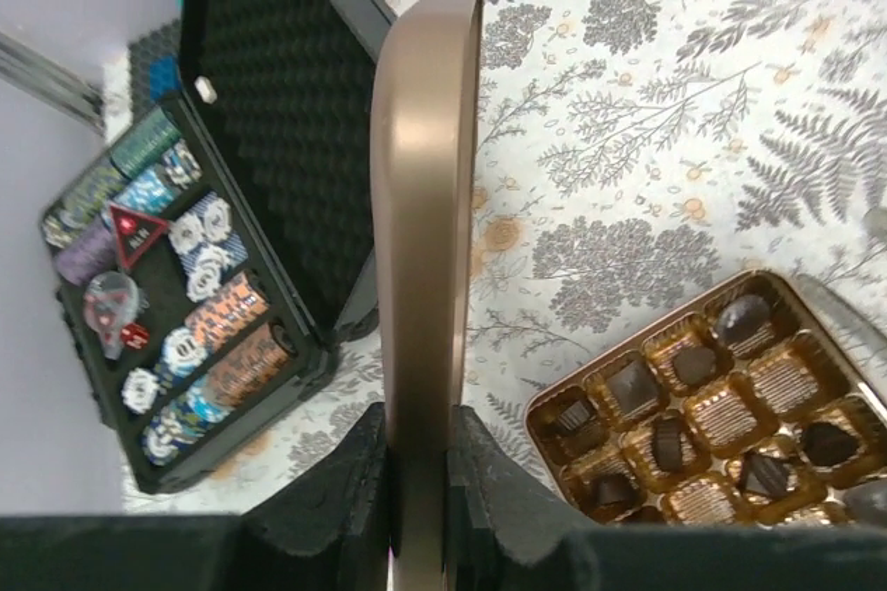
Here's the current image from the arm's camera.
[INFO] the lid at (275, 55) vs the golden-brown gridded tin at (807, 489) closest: the golden-brown gridded tin
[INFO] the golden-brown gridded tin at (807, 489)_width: 40 mm
